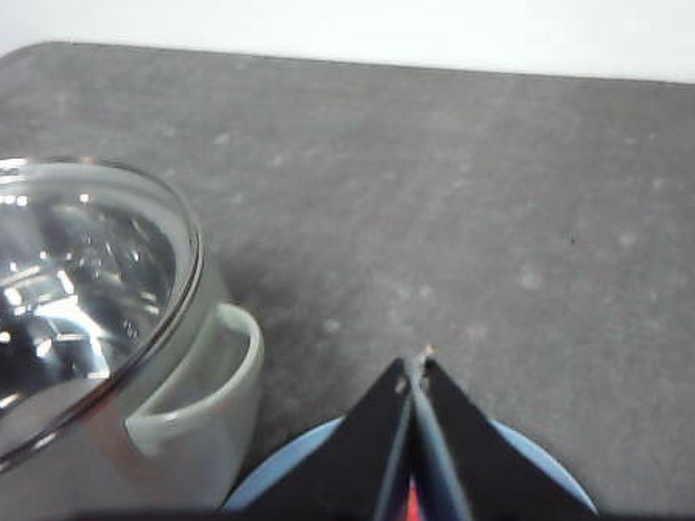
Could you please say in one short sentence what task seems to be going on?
The gripper seems to be picking up or placing something red at a round blue-rimmed dish.
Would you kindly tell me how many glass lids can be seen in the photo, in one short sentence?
There is one glass lid in view.
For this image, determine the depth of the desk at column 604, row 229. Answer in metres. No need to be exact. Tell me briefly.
Looks like 0.52 metres.
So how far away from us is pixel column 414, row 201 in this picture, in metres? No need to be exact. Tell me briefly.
0.59 metres or so.
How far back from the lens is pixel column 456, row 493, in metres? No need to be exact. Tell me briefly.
I'd say 0.08 metres.
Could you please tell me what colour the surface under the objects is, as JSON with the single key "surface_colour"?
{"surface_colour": "grey"}
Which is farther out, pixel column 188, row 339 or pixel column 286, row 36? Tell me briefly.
The farther one is pixel column 286, row 36.
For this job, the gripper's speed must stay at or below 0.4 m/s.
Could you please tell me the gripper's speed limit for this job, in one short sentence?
The gripper's speed limit is 0.4 m/s.
